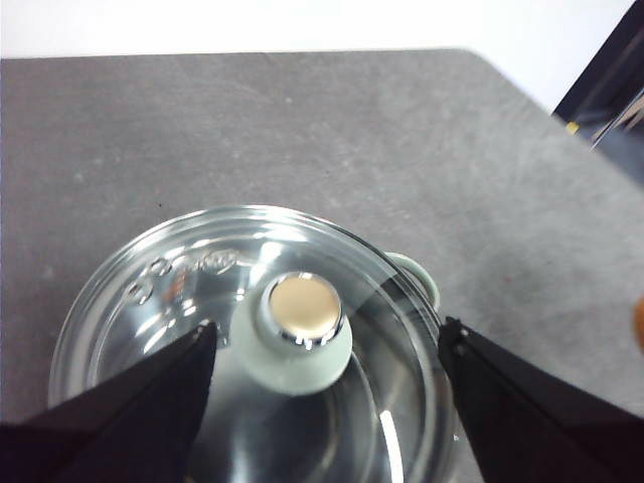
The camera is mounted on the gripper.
Hey, is the hand aimed at the lid at [253, 333] to within about 4.2 cm?
Answer:
No.
Along the approach axis only, how far from the fingertips to the lid at [253, 333]?
Answer:
10.1 cm.
